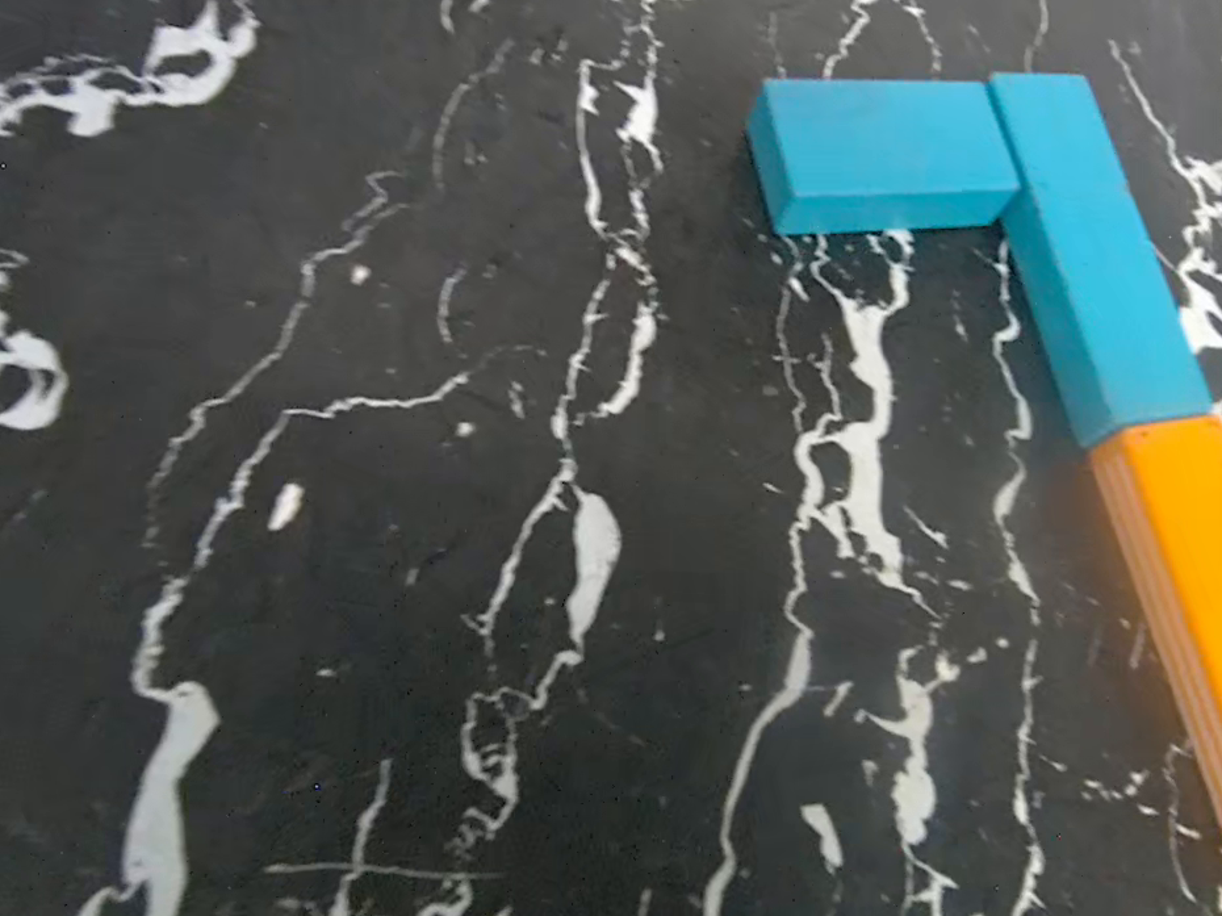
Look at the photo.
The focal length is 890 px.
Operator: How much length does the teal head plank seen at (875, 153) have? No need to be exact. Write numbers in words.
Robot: Six centimetres
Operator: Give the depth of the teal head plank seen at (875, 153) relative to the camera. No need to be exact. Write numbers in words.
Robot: Twenty centimetres
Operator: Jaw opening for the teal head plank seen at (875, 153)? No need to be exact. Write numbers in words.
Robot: Three centimetres
